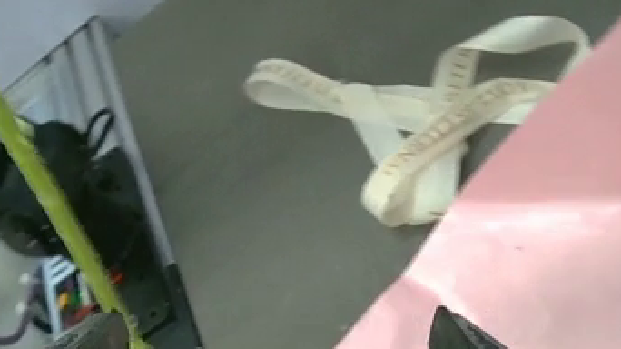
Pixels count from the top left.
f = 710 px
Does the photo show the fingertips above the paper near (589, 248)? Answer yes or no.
No.
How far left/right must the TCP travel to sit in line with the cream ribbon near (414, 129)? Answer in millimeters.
It comes to 88 millimeters right.
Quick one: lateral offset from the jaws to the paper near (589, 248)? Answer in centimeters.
16.8 centimeters right to line up with the paper near (589, 248).
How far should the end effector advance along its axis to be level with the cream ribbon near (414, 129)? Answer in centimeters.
About 29.4 centimeters.
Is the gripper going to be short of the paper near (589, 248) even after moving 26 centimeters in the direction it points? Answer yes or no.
no
